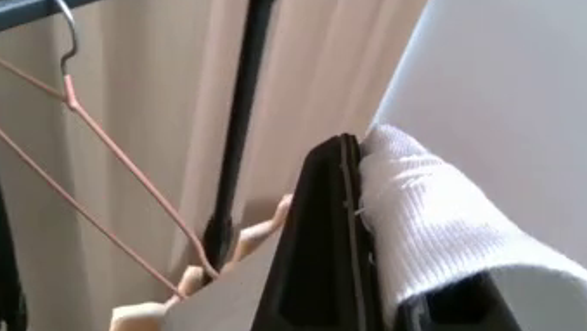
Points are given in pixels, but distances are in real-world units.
The distance from the spot at pixel [14, 64] to the spot at pixel [520, 120] is 1.16 m.
The 3D distance between the spot at pixel [165, 281] and the spot at pixel [582, 155] comes to 1.01 m.
The range from the camera to the spot at pixel [284, 175] is 1.26 m.
The z-distance from the camera to the spot at pixel [25, 73] is 0.64 m.
From the look of it, the spot at pixel [14, 64] is 0.63 m from the camera.
The camera sees the spot at pixel [537, 9] at a depth of 1.25 m.
Ranking the spot at pixel [165, 281] and the spot at pixel [520, 120] by depth, the farther comes out as the spot at pixel [520, 120].
